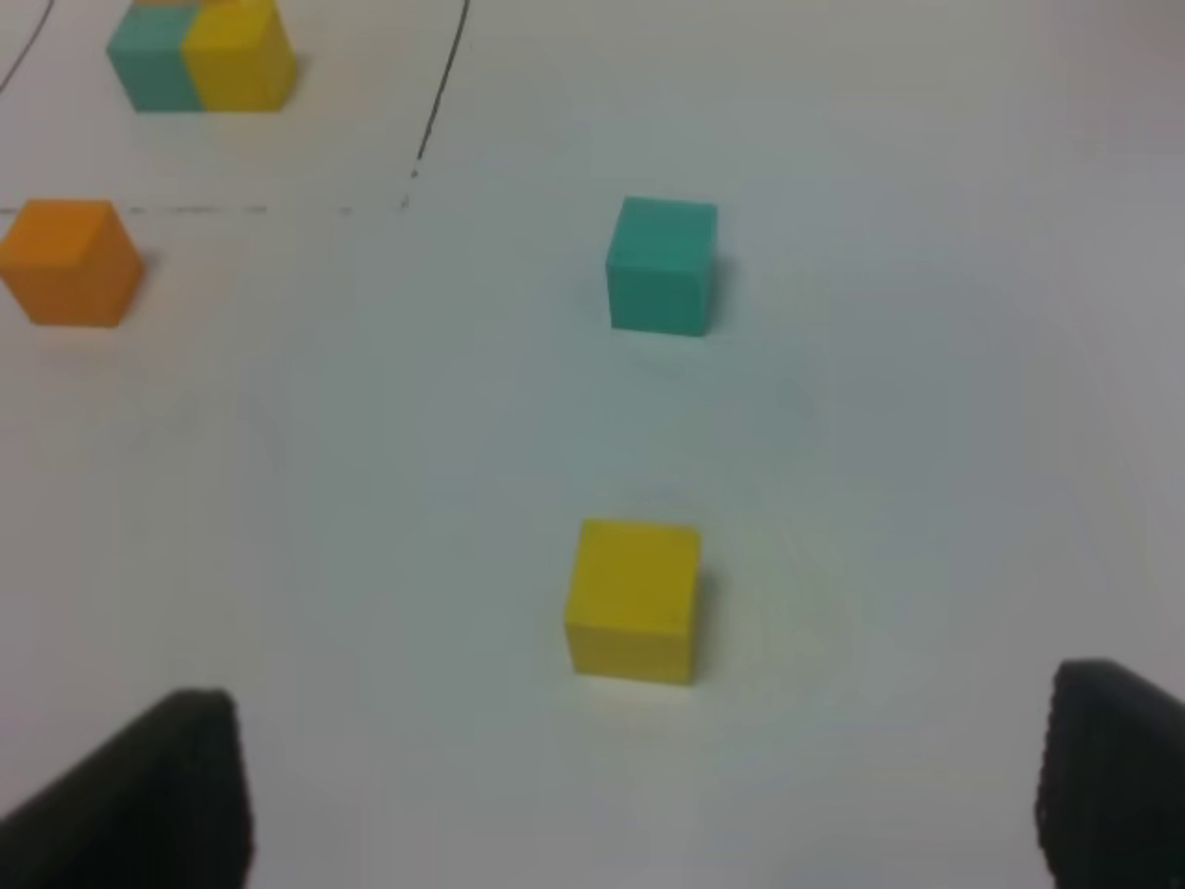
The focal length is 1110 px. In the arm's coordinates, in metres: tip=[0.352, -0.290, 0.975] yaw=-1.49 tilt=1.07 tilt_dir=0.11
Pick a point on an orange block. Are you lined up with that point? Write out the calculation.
Orange block: pixel (71, 262)
Where the gripper would land if lowered straight down: below the picture
Error right in the picture ≈ -0.213 m
Error up in the picture ≈ 0.279 m
Picture right, in the arm's axes = (cos(yaw), sin(yaw)) = (cos(-1.49), sin(-1.49)) = (0.081, -0.997)
Picture up, in the arm's axes = (-sin(yaw), cos(yaw)) = (0.997, 0.081)
Move = error right * picture right + error up * picture up = -0.213 * (0.081, -0.997) + 0.279 * (0.997, 0.081) = (0.261, 0.235) m
Target = tip + move = (0.352, -0.290) + (0.261, 0.235) = (0.613, -0.055) m
Distance to move = sqrt(0.261^2 + 0.235^2) = 0.351 m
Lined up (within 0.02 m)? 0.351 >= 0.02, so no
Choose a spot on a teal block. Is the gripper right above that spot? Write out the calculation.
Teal block: pixel (661, 265)
Where the gripper would land if lowered straight down: below the picture
Error right in the picture ≈ 0.014 m
Error up in the picture ≈ 0.256 m
Picture right, in the arm's axes = (cos(yaw), sin(yaw)) = (cos(-1.49), sin(-1.49)) = (0.081, -0.997)
Picture up, in the arm's axes = (-sin(yaw), cos(yaw)) = (0.997, 0.081)
Move = error right * picture right + error up * picture up = 0.014 * (0.081, -0.997) + 0.256 * (0.997, 0.081) = (0.256, 0.007) m
Target = tip + move = (0.352, -0.290) + (0.256, 0.007) = (0.608, -0.283) m
Distance to move = sqrt(0.256^2 + 0.007^2) = 0.256 m
Lined up (within 0.02 m)? 0.256 >= 0.02, so no
